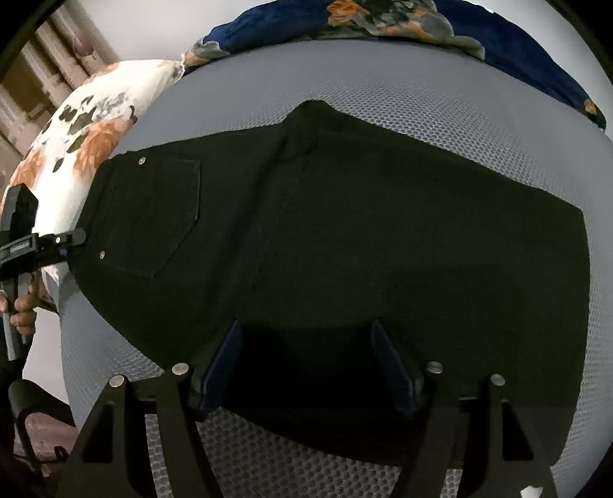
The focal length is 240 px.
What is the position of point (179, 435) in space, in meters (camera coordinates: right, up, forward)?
(-0.032, -0.045, 0.042)

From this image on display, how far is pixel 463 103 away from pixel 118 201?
0.394 metres

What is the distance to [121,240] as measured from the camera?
0.180 m

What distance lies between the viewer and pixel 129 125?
1.178ft

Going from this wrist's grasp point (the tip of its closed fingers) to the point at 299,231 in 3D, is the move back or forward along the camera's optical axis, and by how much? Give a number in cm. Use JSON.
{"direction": "forward", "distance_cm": 2.3}

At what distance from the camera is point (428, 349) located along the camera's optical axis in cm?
10.9

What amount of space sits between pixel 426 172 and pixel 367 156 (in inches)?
1.80

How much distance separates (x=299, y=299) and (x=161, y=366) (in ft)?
0.364

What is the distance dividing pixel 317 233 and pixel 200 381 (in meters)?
0.110

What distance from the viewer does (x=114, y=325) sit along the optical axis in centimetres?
15.4

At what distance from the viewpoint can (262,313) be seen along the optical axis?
135 mm

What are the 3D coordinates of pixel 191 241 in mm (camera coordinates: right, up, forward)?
(-87, 15, 165)

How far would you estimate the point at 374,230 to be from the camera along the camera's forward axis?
0.141 meters

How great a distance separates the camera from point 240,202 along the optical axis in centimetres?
16.9

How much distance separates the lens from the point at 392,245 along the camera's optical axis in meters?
0.134

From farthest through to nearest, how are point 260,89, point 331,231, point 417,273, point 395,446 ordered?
point 260,89, point 331,231, point 417,273, point 395,446

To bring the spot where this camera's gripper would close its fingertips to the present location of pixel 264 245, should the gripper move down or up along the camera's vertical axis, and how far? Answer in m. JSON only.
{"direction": "up", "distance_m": 0.047}

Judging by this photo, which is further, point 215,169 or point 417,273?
point 215,169

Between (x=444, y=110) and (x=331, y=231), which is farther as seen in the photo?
(x=444, y=110)

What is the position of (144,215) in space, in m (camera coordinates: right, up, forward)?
(-0.151, 0.043, 0.182)

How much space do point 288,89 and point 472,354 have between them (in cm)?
31.9

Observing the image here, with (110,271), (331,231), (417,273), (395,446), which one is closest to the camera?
(395,446)

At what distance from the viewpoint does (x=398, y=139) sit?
156 mm

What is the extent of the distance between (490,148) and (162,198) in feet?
0.989

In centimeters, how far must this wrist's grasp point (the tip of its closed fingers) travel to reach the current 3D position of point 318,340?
1.1

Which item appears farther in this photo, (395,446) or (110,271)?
(110,271)

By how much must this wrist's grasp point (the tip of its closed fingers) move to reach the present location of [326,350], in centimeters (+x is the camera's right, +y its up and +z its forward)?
(1.0, -1.1, -0.9)
